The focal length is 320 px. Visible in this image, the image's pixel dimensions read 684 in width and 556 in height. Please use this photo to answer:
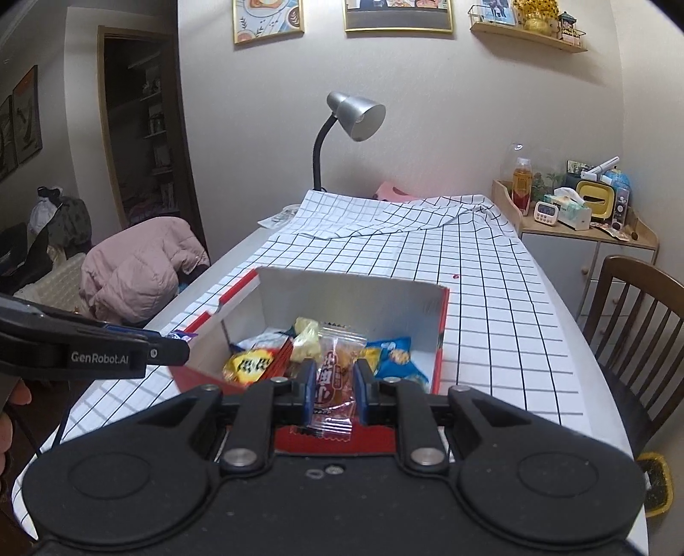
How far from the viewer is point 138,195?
2967 mm

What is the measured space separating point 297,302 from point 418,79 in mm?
944

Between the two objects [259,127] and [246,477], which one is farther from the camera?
[259,127]

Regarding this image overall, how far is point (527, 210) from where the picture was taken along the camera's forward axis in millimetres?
853

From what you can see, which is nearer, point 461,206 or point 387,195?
point 461,206

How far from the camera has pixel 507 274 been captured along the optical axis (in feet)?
1.989

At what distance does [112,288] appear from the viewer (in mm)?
917

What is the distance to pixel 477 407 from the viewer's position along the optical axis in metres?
0.080

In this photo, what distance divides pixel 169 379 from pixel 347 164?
98.1 cm

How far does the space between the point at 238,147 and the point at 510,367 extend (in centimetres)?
122.7

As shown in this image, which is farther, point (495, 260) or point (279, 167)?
point (279, 167)

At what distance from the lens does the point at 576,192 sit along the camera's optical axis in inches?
31.85

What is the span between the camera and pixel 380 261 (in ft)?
2.302

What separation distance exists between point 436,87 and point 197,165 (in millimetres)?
1033

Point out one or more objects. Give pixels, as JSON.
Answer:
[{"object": "clear wrapped snack", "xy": [336, 377]}]

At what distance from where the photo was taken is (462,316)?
499 mm

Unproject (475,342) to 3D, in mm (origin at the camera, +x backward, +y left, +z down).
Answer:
(-440, -207, 76)

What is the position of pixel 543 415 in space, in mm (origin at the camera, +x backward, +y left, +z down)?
(-306, -251, 150)
